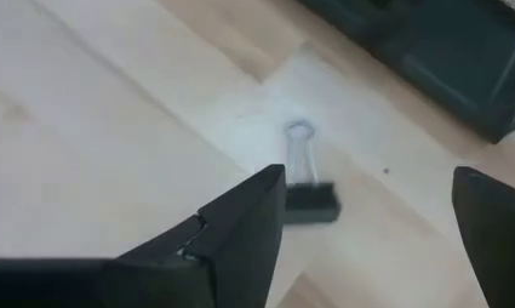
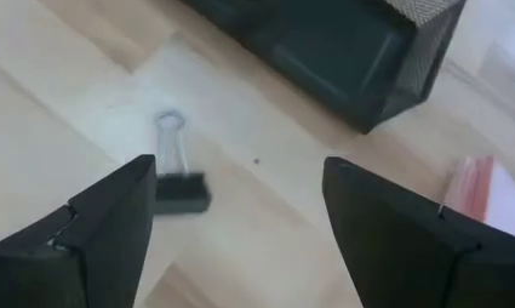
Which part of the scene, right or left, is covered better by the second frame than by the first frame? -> right
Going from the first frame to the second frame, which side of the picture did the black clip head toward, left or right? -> left
